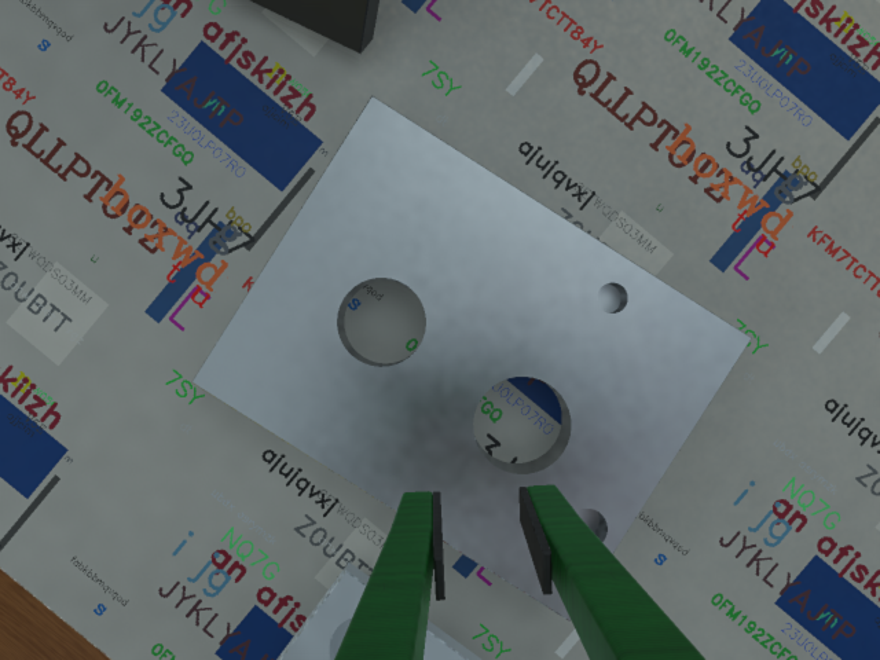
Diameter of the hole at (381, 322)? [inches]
1.3

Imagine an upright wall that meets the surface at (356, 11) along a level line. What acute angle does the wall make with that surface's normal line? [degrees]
56

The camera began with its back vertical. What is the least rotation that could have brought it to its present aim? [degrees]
89

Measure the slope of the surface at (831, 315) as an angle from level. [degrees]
0

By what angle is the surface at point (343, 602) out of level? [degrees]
0

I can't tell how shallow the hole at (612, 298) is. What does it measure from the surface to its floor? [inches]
0.3

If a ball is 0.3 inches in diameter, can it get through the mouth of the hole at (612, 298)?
Yes.

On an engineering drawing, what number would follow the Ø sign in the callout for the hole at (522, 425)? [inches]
1.4

